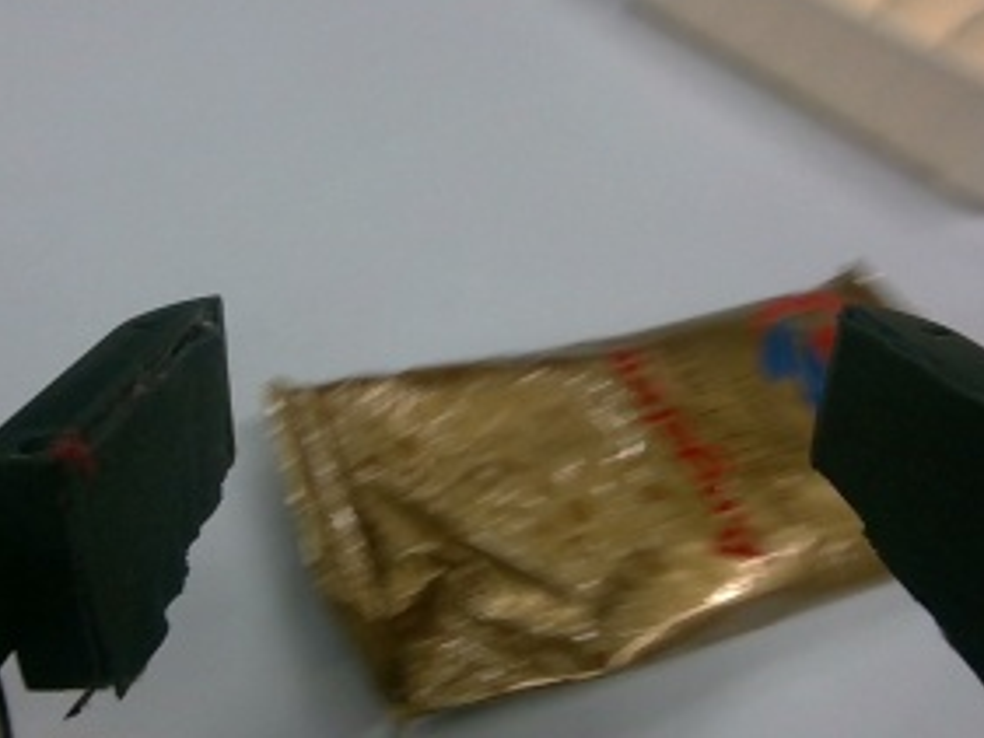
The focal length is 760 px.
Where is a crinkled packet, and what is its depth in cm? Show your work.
Position in the image: (565, 505)
Edges: (574, 349), (635, 661)
Apparent span = sqrt((635 - 574)**2 + (661 - 349)**2) = 318 px
Actual span ~ 7.8 cm
Distance = focal length * actual span / apparent span = 760 * 7.8 / 318 = 18.6 cm
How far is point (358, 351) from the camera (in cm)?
23.0
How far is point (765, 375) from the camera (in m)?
0.203
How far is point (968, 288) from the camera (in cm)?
27.3
